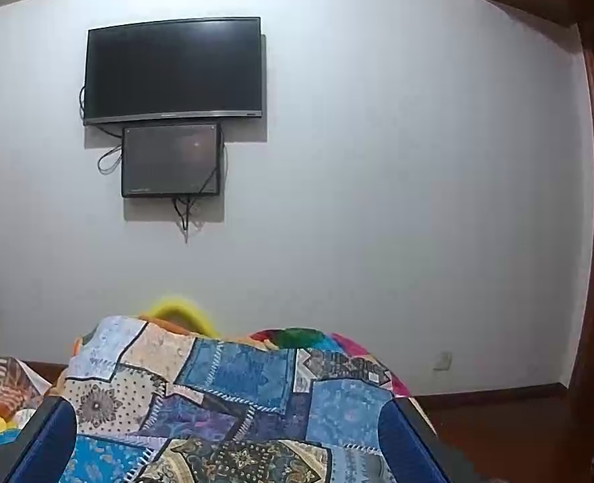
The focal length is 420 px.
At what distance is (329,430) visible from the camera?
0.764m

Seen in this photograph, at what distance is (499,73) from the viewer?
1729mm

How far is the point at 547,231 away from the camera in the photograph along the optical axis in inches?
71.81

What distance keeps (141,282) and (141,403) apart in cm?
96.2

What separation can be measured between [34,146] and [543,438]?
265.3 cm

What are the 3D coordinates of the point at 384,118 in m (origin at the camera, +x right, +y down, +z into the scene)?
(0.378, -0.518, 1.684)

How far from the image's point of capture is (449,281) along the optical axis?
1.787 meters

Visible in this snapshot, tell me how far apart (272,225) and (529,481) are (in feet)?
4.846

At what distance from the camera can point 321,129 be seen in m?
1.659

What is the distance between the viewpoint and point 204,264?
5.428 ft

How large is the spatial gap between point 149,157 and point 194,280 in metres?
0.532

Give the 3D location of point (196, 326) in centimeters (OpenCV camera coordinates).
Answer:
(-40.7, 34.8, 164.6)

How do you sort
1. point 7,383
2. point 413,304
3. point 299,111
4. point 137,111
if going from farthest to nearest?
point 413,304, point 299,111, point 137,111, point 7,383

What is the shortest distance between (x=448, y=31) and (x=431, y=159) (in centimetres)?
64.4

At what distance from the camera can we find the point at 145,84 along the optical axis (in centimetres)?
149.3

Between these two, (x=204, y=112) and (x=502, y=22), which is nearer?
(x=204, y=112)

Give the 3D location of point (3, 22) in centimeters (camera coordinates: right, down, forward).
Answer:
(-134.1, -114.1, 145.1)

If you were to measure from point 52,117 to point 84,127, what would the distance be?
173mm

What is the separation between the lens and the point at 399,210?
1726 millimetres

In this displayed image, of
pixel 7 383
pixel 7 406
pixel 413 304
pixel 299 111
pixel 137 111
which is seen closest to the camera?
pixel 7 406

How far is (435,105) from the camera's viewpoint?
67.14 inches

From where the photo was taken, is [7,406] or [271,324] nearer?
[7,406]

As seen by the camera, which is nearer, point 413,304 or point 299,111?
point 299,111
